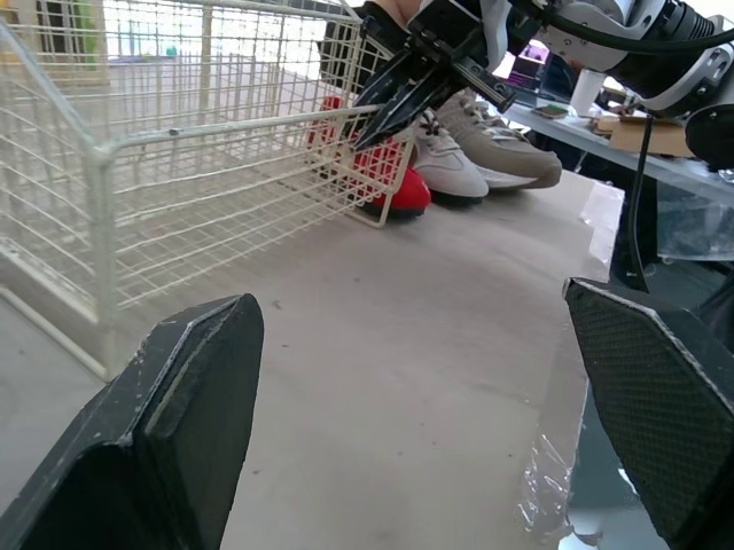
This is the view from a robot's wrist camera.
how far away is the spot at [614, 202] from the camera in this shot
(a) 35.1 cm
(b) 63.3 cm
b
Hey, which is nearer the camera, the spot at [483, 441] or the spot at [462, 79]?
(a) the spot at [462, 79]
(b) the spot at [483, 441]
b
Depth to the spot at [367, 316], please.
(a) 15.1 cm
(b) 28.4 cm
b
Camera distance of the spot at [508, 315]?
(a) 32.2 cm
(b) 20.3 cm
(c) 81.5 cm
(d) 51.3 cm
a
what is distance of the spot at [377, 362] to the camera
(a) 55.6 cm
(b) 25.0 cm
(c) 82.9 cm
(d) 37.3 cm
b
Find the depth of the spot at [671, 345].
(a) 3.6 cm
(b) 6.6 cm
b
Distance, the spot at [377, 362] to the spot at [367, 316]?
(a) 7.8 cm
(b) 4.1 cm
b
